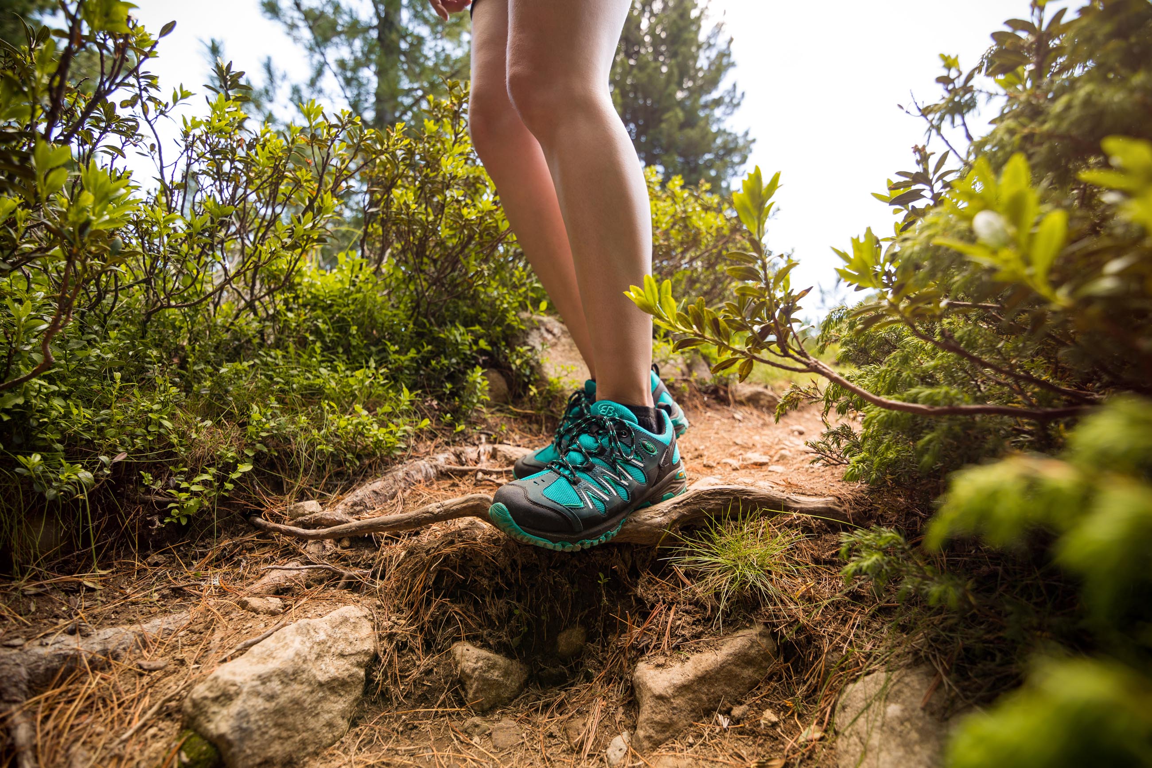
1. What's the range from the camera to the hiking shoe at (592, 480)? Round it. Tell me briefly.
The z-distance from the camera to the hiking shoe at (592, 480) is 30 inches.
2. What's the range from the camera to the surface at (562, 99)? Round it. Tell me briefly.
The z-distance from the camera to the surface at (562, 99) is 30 inches.
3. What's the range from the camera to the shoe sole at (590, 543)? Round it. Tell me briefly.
The z-distance from the camera to the shoe sole at (590, 543) is 29 inches.
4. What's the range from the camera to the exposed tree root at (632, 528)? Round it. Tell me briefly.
The z-distance from the camera to the exposed tree root at (632, 528) is 31 inches.
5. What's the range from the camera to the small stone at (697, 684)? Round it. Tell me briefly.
The z-distance from the camera to the small stone at (697, 684) is 26 inches.
